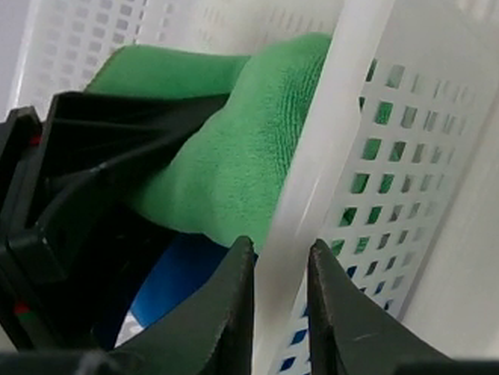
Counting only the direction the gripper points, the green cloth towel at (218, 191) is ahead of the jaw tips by 0.047 metres.
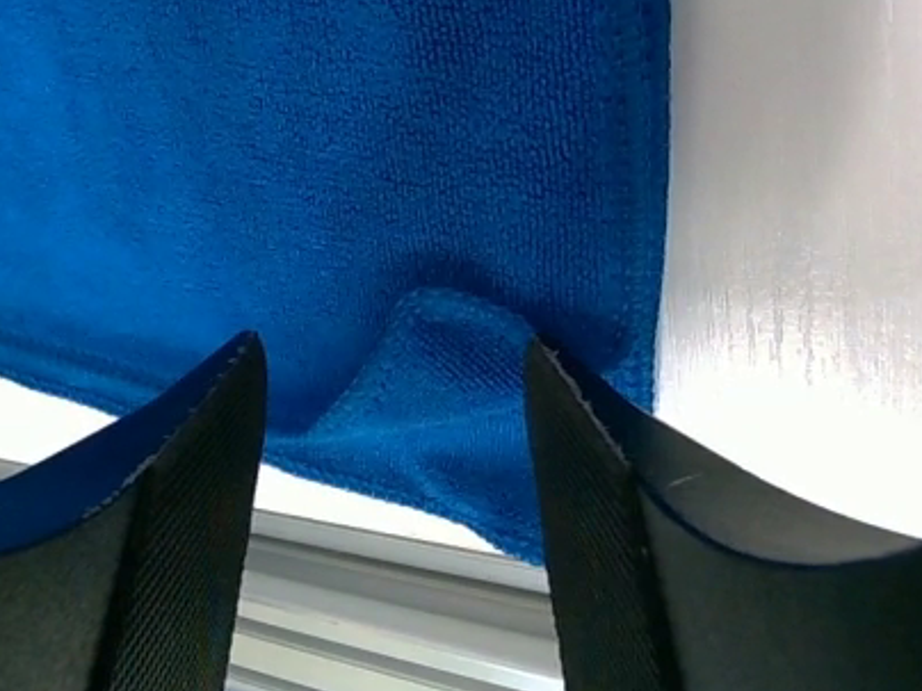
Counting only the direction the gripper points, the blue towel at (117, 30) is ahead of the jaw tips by 0.051 metres.
